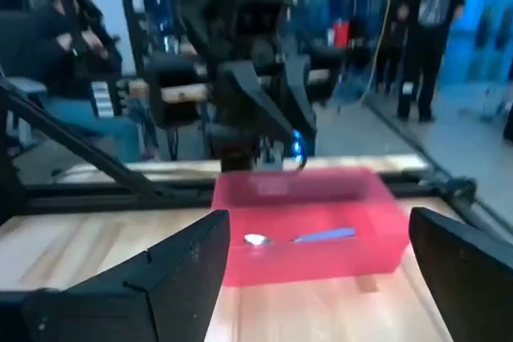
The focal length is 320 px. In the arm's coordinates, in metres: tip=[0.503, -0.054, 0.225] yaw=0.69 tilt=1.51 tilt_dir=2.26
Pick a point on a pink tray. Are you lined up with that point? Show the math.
Pink tray: pixel (304, 233)
Spot straight below the gripper: below the picture
Error right in the picture ≈ -0.007 m
Error up in the picture ≈ 0.305 m
Picture right, in the arm's axes = (cos(yaw), sin(yaw)) = (cos(0.69), sin(0.69)) = (0.771, 0.637)
Picture up, in the arm's axes = (-sin(yaw), cos(yaw)) = (-0.637, 0.771)
Move = error right × picture right + error up × picture up = -0.007 × (0.771, 0.637) + 0.305 × (-0.637, 0.771) = (-0.200, 0.231) m
Goal = tip + move = (0.503, -0.054) + (-0.200, 0.231) = (0.303, 0.177) m
Distance to move = √((-0.200)² + 0.231²) = 0.306 m
Lined up (within 0.02 m)? 0.306 ≥ 0.02, so no
